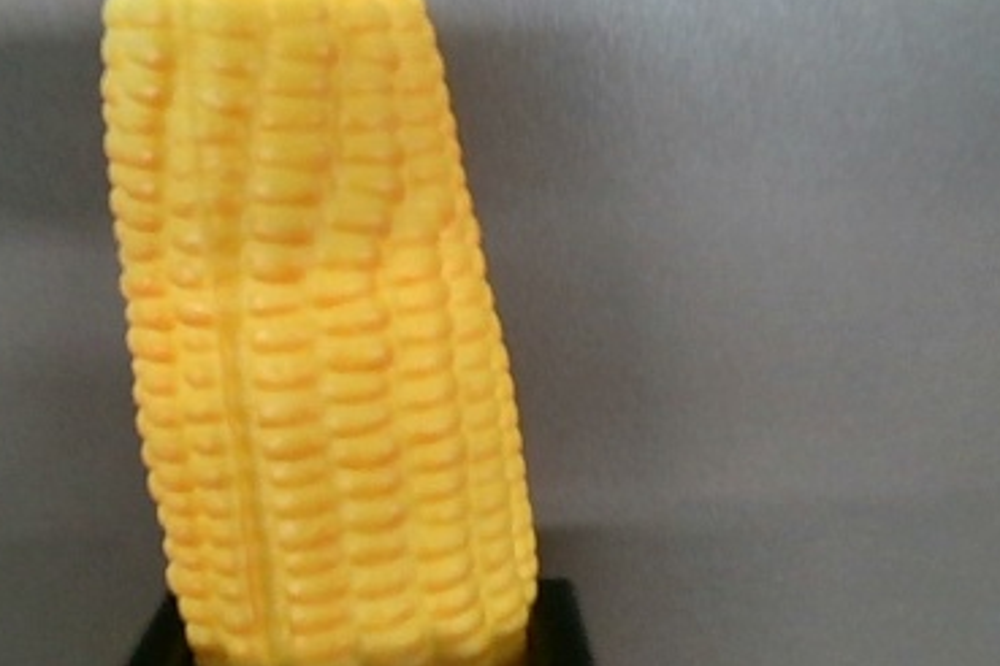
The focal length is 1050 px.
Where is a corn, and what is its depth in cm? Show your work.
Pixel: (323, 393)
Opposite edges: (127, 304), (477, 245)
Apparent size = sqrt((477 - 127)**2 + (304 - 245)**2) = 355 px
Physical size ~ 4.3 cm
Depth = focal length * physical size / apparent size = 1050 * 4.3 / 355 = 12.7 cm
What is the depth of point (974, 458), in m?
0.16
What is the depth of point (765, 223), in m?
0.15
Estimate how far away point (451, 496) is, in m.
0.13
